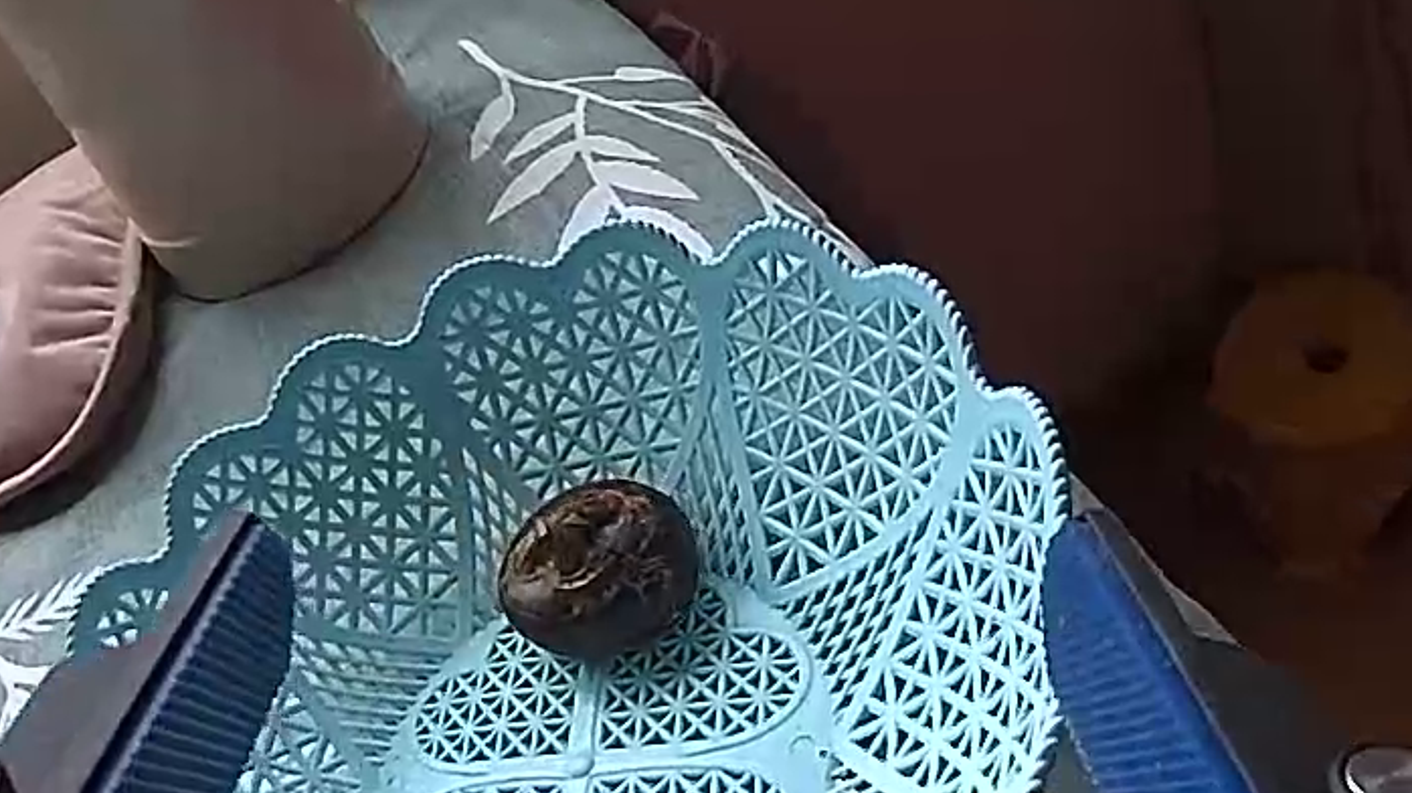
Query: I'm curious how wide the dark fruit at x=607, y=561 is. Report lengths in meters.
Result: 0.042
